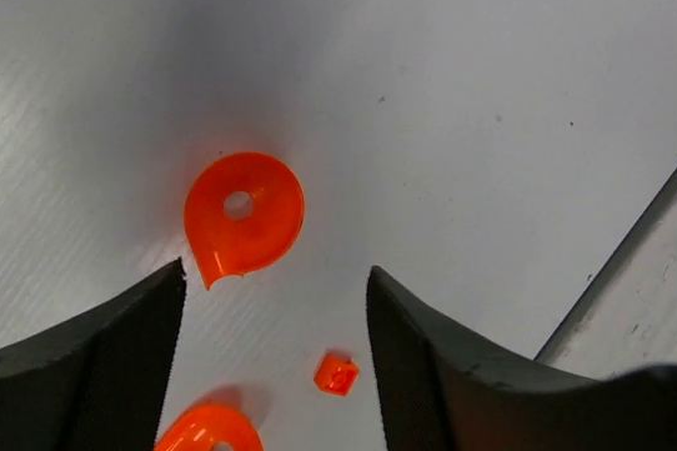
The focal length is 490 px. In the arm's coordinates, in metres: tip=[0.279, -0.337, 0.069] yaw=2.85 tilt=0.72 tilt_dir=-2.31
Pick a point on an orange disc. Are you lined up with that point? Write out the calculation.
Orange disc: at (245, 205)
Where the gripper would land if lowered straight down: (233, 229)
Offset right in the image: about 0.007 m
Offset up in the image: about 0.009 m
Image right, in the arm's axes = (cos(yaw), sin(yaw)) = (cos(2.85), sin(2.85)) = (-0.958, 0.287)
Image up, in the arm's axes = (-sin(yaw), cos(yaw)) = (-0.287, -0.958)
Move = offset right * image right + offset up * image up = 0.007 * (-0.958, 0.287) + 0.009 * (-0.287, -0.958) = (-0.009, -0.007) m
New position = tip + move = (0.279, -0.337) + (-0.009, -0.007) = (0.270, -0.344) m
Length of the move = sqrt((-0.009)^2 + (-0.007)^2) = 0.011 m
Lined up (within 0.02 m)? 0.011 < 0.02, so yes
